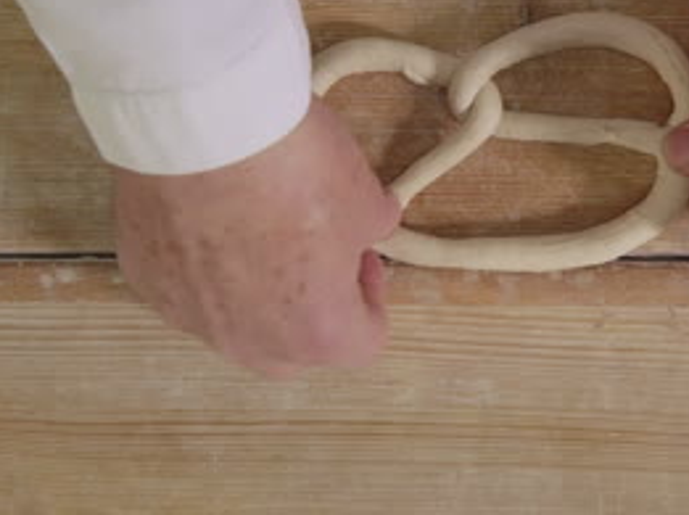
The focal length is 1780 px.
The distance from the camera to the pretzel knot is 876 millimetres.
